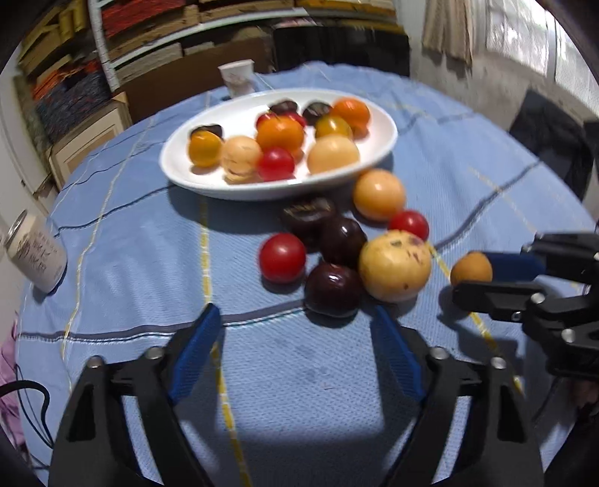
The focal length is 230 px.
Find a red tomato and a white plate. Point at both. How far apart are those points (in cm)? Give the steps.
Red tomato: at (281, 259), depth ≈ 12.8 cm
White plate: at (238, 115), depth ≈ 28.4 cm
Gap across the image ≈ 20.8 cm
Depth gap = 28.4 - 12.8 = 15.6 cm
Total distance = sqrt(gap across the image^2 + depth gap^2) = sqrt(20.8^2 + 15.6^2) = 26.0 cm
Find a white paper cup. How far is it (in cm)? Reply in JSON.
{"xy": [238, 75], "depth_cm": 36.0}
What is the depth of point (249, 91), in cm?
40.6
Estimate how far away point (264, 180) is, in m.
0.175
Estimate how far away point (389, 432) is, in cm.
8.1
